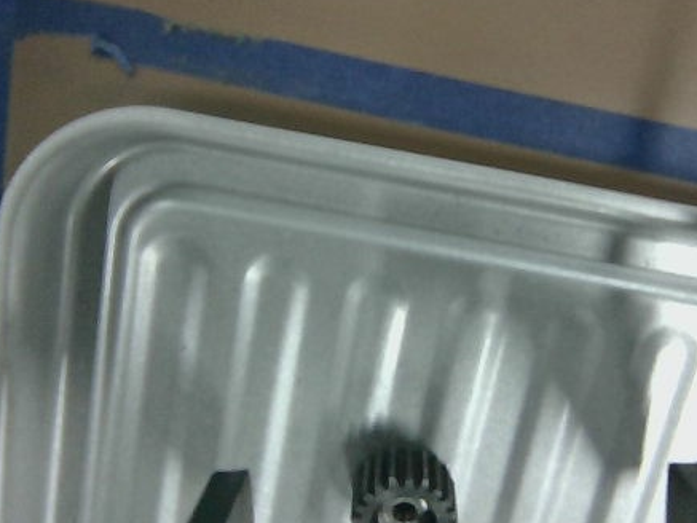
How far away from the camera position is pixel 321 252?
14.7cm

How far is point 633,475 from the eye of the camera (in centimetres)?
15.8

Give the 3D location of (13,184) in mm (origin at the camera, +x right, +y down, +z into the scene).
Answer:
(-61, -14, 139)

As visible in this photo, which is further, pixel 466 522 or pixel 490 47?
pixel 466 522

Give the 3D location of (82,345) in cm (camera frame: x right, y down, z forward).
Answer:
(-5.4, 1.7, 15.5)

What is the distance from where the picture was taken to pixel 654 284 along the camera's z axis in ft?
0.477

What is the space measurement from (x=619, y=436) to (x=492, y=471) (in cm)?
2.8

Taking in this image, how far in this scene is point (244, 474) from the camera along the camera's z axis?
14.9cm

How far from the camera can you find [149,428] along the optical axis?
0.161m

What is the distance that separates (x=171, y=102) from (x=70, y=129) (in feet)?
0.061

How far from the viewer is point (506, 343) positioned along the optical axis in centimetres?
15.1

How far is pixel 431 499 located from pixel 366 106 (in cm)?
7.9

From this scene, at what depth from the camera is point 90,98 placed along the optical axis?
0.143 metres

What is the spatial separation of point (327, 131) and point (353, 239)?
0.071 ft

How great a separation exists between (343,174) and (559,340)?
0.056 m

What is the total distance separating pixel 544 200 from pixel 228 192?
0.060 meters

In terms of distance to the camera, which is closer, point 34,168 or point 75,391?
point 34,168

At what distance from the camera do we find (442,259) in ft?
0.478

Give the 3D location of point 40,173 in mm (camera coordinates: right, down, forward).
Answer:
(-56, -16, 138)

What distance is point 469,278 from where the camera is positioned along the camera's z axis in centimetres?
14.7
